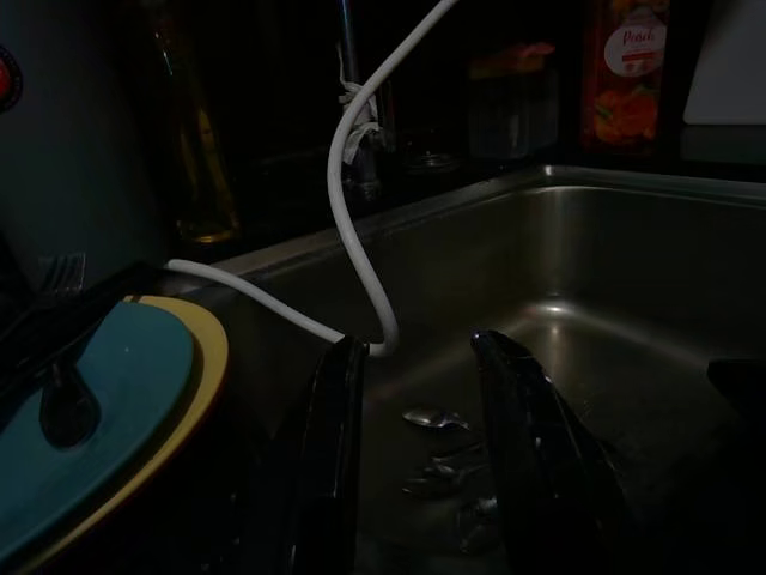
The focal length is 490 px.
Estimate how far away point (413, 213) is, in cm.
56.7
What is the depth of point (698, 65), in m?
0.714
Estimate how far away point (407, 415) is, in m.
0.549
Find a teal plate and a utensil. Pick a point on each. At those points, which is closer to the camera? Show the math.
Teal plate: at (134, 364), depth ≈ 22.5 cm
Utensil: at (424, 416), depth ≈ 54.2 cm
Comparison: 22.5 < 54.2
Closer to the camera: teal plate
